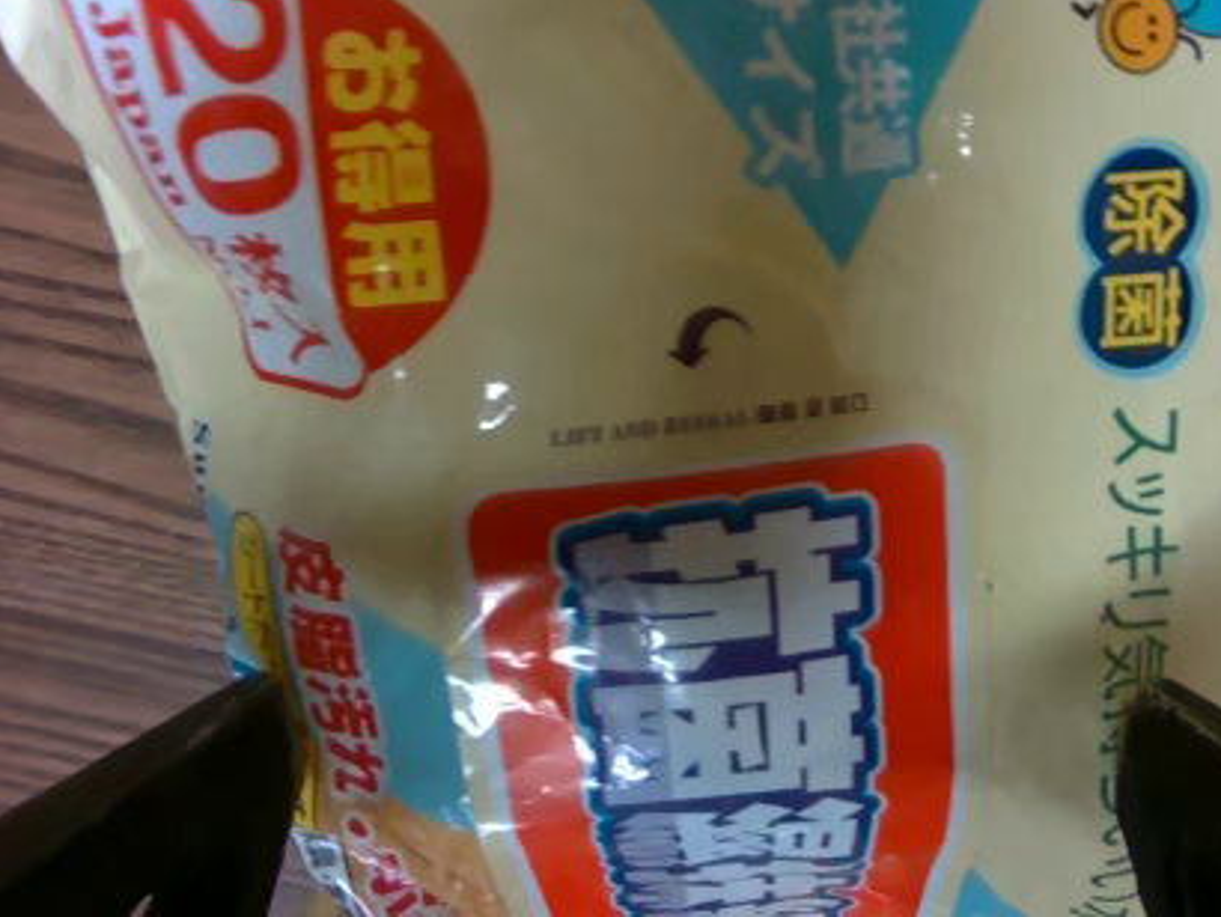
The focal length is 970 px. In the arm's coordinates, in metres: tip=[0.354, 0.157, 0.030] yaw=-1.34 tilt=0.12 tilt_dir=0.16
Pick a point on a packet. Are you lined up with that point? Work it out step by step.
Packet: pixel (689, 183)
Where the gripper would land: (701, 731)
Error right in the picture ~ -0.001 m
Error up in the picture ~ 0.053 m
Picture right, in the arm's axes = (cos(yaw), sin(yaw)) = (cos(-1.34), sin(-1.34)) = (0.229, -0.973)
Picture up, in the arm's axes = (-sin(yaw), cos(yaw)) = (0.973, 0.229)
Move = error right * picture right + error up * picture up = -0.001 * (0.229, -0.973) + 0.053 * (0.973, 0.229) = (0.051, 0.013) m
Target = tip + move = (0.354, 0.157) + (0.051, 0.013) = (0.405, 0.170) m
Distance to move = sqrt(0.051**2 + 0.013**2) = 0.053 m
Lined up (within 0.02 m)? 0.053 >= 0.02, so no
